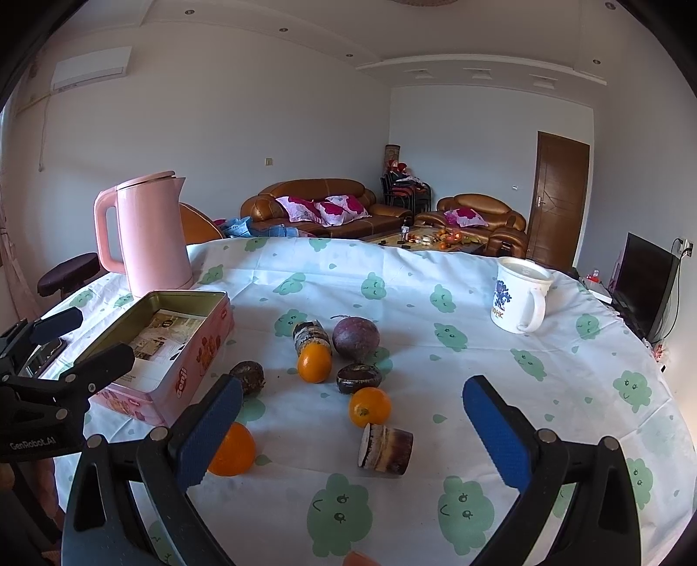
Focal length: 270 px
At what distance from the camera does the point at [471, 469] appear in meters? 0.17 meters
At what distance from the camera does the point at [248, 149] appear in meters? 2.40 meters
At what distance from the camera does the point at [434, 116] appear in meters? 3.54 meters
At what distance from the camera does the point at [526, 336] appear in meters? 0.34 meters
